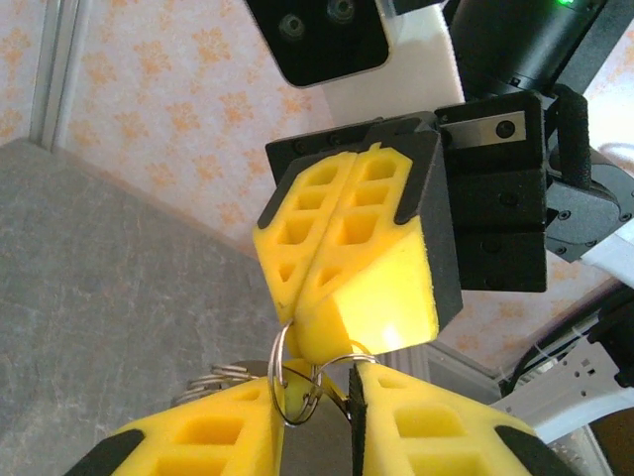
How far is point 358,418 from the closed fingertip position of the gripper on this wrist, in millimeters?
17

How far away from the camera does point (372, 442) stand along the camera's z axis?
0.062 m

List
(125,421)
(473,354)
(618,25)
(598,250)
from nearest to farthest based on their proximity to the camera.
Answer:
(618,25)
(598,250)
(125,421)
(473,354)

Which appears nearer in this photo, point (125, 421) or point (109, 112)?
point (125, 421)

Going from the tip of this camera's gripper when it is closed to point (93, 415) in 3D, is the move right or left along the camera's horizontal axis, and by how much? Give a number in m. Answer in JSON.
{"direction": "left", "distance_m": 0.235}

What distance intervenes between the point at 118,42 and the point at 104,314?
0.401 m

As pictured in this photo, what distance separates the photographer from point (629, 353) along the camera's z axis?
1.200 feet

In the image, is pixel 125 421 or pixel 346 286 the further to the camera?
pixel 125 421

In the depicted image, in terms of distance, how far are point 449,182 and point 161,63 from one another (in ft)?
1.920

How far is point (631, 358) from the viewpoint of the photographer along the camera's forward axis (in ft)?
1.197

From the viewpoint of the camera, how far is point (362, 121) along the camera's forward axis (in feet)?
0.502

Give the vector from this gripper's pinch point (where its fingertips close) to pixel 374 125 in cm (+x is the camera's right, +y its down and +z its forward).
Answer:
(2.1, -7.4, 4.2)

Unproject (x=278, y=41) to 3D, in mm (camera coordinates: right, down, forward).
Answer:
(-11, -68, 133)

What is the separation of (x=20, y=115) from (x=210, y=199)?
31.7cm

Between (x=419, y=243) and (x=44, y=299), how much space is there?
52.2cm

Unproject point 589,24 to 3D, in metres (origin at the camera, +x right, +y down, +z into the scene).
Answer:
(0.121, -0.093, 0.169)

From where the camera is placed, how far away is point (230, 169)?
2.221 ft

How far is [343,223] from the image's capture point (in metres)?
0.101

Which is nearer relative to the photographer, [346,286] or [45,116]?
[346,286]

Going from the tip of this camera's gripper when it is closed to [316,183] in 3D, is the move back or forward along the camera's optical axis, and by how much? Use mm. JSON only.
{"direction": "forward", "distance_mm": 30}

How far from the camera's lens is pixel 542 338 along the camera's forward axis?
0.796 meters

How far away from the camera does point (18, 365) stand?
1.339 feet

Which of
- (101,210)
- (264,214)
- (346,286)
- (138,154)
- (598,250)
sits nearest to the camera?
(346,286)

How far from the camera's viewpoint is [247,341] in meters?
0.586

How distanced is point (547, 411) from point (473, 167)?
411 millimetres

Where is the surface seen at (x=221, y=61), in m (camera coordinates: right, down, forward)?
(-0.135, -0.264, 0.579)

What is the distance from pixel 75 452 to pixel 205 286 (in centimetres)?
28.1
